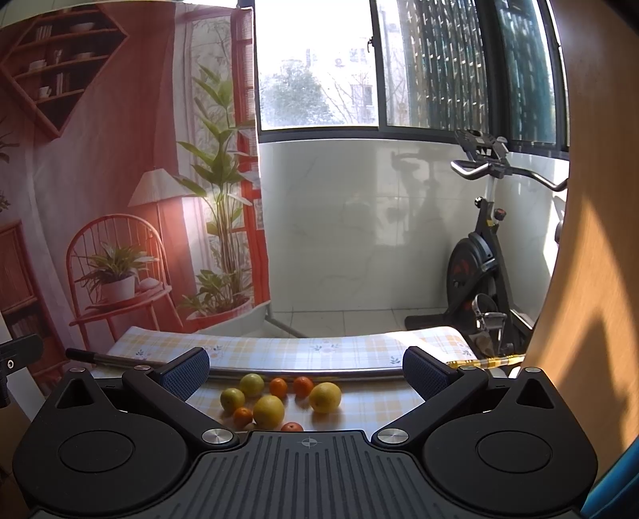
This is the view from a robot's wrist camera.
The lemon seen at (324, 399) is roughly 5.7 centimeters across.
For the lemon seen at (324, 399) versus the exercise bike seen at (480, 309), the deeper object is the exercise bike.
